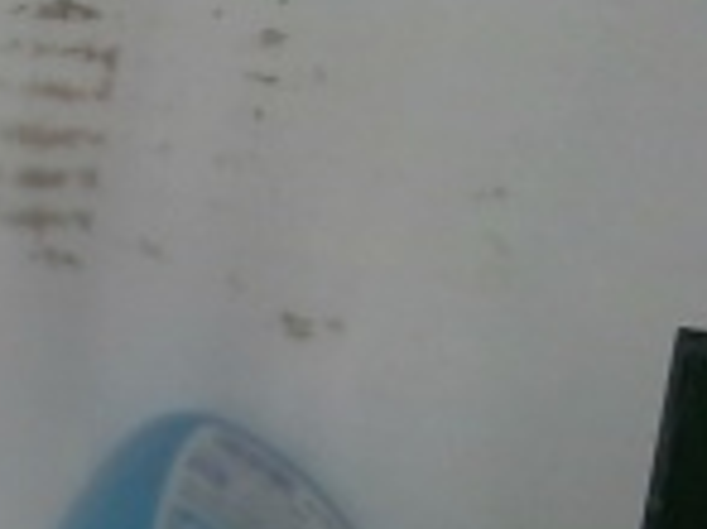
### Range to pixel (517, 180)?
approx. 274mm

### Taking depth into account, what's the distance between pixel (69, 353) and pixel (521, 314)?
approx. 119mm

### What depth would a depth sensor at the camera report for pixel (262, 117)?
approx. 271mm

### Determine whether pixel (550, 132) is located at a distance greater than 510mm from the camera.
no

